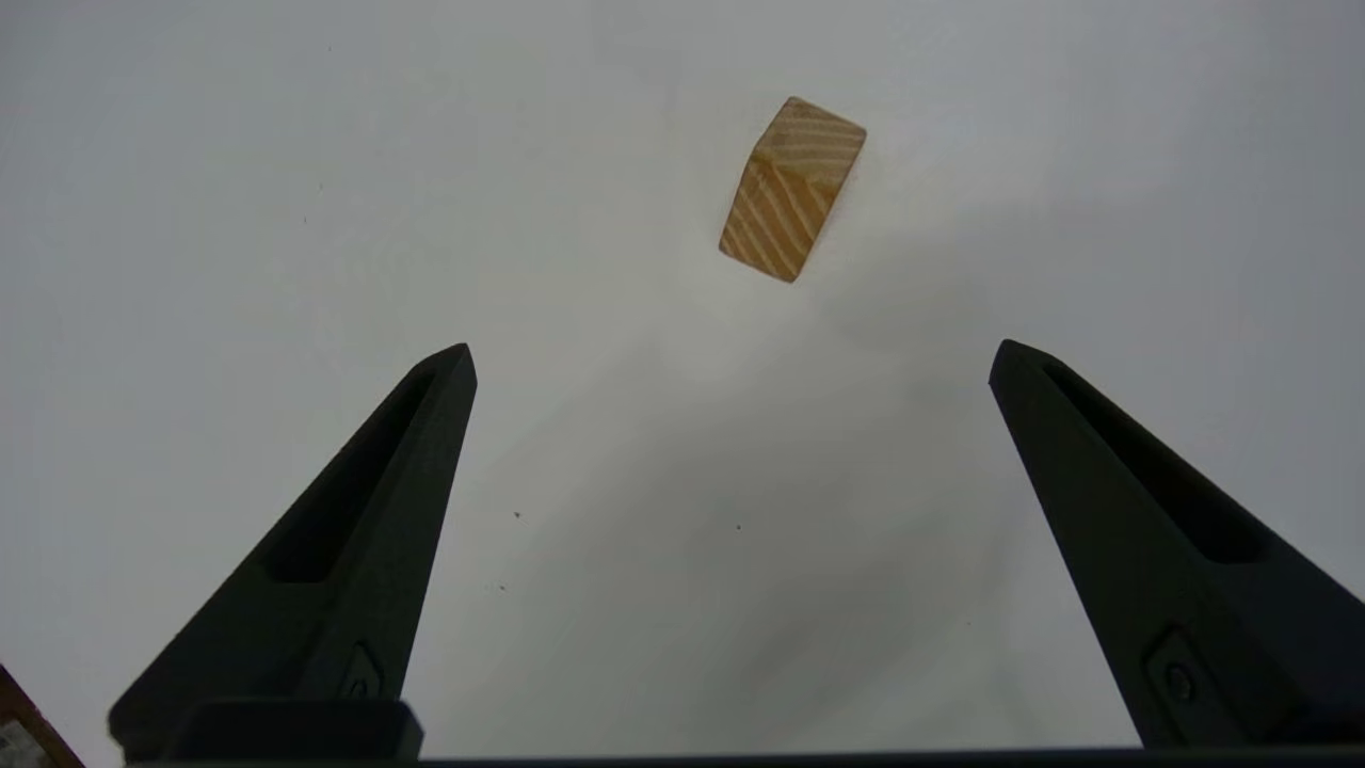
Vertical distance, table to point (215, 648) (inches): 5.9
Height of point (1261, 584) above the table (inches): 5.1
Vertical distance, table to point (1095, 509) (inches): 4.3
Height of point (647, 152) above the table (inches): 0.0
